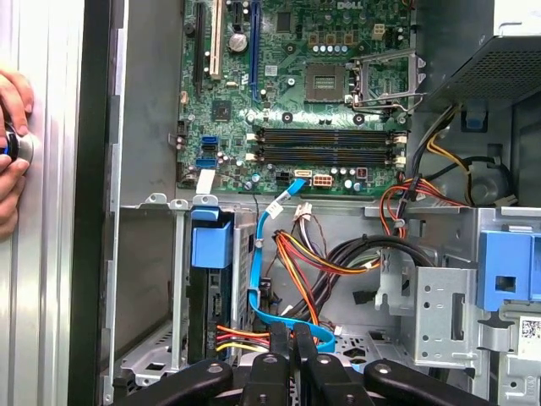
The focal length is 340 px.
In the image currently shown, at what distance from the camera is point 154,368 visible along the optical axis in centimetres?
23.4

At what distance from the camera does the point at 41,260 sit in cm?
40.3

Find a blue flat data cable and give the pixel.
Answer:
(255, 280)

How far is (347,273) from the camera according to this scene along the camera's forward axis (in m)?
0.296

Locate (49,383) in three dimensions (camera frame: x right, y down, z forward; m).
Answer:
(-0.268, 0.213, 0.401)

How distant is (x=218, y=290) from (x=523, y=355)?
7.46 inches

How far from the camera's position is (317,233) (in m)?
0.361

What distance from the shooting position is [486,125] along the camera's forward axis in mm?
345

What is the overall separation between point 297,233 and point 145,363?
0.189 metres

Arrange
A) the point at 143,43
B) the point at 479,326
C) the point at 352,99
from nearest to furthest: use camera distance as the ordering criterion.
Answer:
the point at 479,326 < the point at 143,43 < the point at 352,99

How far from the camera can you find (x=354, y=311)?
0.363 metres

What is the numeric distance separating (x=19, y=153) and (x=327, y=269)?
1.239ft

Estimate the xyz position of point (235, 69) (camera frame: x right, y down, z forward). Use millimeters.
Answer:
(-38, -150, 362)

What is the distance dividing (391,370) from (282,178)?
258 mm

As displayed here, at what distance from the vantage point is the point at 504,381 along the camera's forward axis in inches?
7.74

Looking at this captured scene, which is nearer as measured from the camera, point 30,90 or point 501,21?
point 501,21

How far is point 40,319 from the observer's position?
0.402 m

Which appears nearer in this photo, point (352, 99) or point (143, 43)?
point (143, 43)
